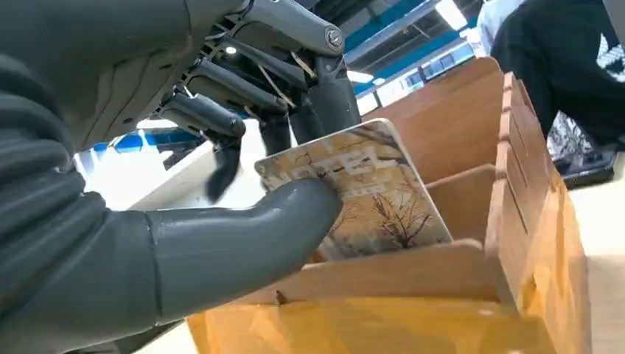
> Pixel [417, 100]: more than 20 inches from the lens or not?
No.
